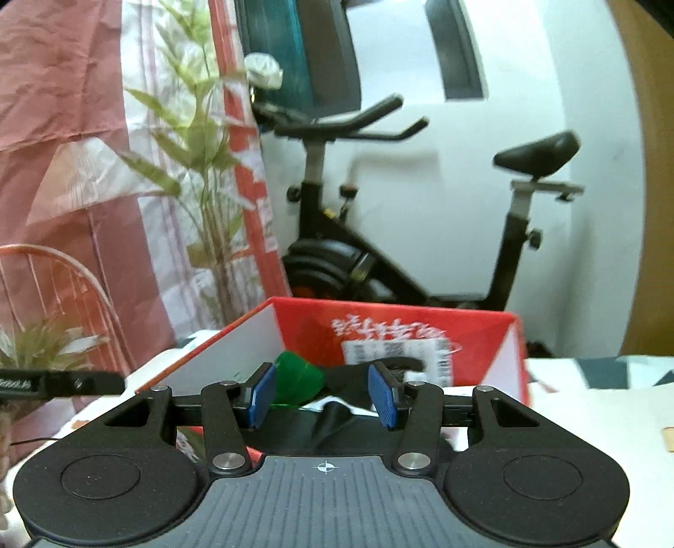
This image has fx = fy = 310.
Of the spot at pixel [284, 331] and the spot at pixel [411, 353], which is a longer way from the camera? the spot at pixel [284, 331]
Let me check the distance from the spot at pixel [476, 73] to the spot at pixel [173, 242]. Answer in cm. 114.6cm
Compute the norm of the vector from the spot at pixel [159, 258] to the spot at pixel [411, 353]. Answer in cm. 49.3cm
